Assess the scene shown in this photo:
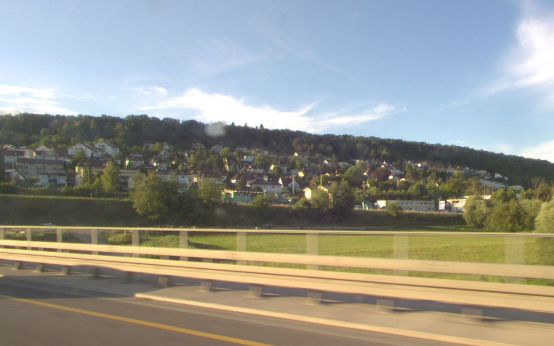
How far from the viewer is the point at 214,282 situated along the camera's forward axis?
1001cm

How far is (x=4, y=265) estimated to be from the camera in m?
14.8

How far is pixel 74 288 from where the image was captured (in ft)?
34.2

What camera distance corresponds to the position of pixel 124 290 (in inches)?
377

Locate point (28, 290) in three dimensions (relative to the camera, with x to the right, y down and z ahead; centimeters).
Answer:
(-543, 252, 1021)

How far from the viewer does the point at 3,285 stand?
10.9 meters

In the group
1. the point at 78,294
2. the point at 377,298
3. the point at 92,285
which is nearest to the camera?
the point at 377,298

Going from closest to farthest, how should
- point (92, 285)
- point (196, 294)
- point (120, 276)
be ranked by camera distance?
1. point (196, 294)
2. point (92, 285)
3. point (120, 276)

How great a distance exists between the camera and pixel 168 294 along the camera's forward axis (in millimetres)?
8934

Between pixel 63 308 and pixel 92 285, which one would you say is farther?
pixel 92 285

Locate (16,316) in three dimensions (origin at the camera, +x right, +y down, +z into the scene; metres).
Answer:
(-4.11, 2.21, 7.33)

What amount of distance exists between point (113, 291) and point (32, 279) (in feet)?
11.3

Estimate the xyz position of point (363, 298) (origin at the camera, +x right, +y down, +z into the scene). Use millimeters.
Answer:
(1569, 2175, 7723)

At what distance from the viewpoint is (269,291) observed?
8733mm

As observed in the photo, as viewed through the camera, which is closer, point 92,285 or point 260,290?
point 260,290

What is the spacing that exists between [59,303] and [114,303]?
1.03m

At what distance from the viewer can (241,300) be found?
8098 mm

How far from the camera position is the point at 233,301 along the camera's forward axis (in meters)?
8.05

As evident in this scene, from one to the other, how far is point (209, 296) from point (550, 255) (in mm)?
44141

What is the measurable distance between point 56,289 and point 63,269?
3.24 metres

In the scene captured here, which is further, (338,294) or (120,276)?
(120,276)

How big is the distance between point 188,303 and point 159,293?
103 cm

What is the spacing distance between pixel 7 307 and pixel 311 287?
5386 mm
